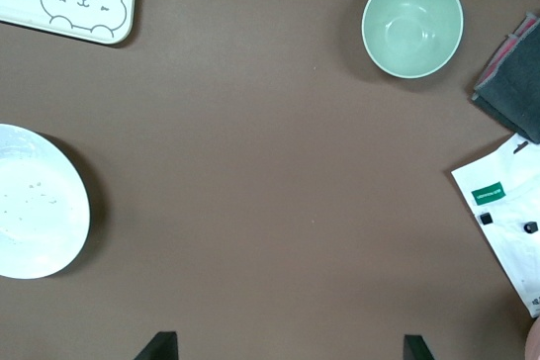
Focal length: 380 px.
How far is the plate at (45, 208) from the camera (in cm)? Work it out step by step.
True span: about 20.1 cm
Edges: (44, 276), (45, 138)
Apparent span = sqrt((45 - 44)^2 + (276 - 138)^2) = 138 px
Distance from the camera = focal length * true span / apparent span = 380 * 20.1 / 138 = 55.3 cm
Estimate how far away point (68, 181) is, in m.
0.544
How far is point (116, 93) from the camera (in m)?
0.533
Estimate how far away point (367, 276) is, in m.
0.580
